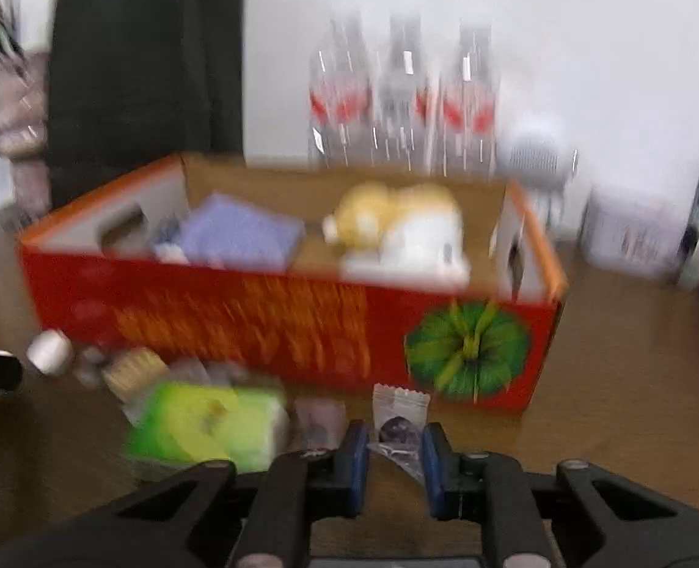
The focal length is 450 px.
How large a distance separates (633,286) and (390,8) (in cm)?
39.0

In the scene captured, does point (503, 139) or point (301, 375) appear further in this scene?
point (503, 139)

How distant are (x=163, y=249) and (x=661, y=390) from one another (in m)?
0.377

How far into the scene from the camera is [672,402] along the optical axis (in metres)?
0.224

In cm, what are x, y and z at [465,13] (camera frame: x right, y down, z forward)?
(11.7, -29.8, 42.3)

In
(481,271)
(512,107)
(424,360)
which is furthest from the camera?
(512,107)

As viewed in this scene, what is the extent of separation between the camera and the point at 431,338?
0.207 metres

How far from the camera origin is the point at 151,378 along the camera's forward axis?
9.05 inches

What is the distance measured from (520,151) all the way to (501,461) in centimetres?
38.9

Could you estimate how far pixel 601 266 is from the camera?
410mm

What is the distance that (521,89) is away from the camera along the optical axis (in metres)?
0.445

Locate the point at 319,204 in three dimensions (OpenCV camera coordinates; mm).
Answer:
(-29, -76, 430)

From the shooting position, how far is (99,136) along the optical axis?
467mm

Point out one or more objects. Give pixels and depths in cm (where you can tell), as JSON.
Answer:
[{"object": "small clear packet", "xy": [398, 417]}, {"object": "green pack", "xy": [206, 424], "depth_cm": 18.6}, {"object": "red box", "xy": [272, 326], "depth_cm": 22.4}]

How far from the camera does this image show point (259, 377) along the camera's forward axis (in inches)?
9.49

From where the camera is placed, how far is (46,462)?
0.589 ft

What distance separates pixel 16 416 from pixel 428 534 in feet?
0.768
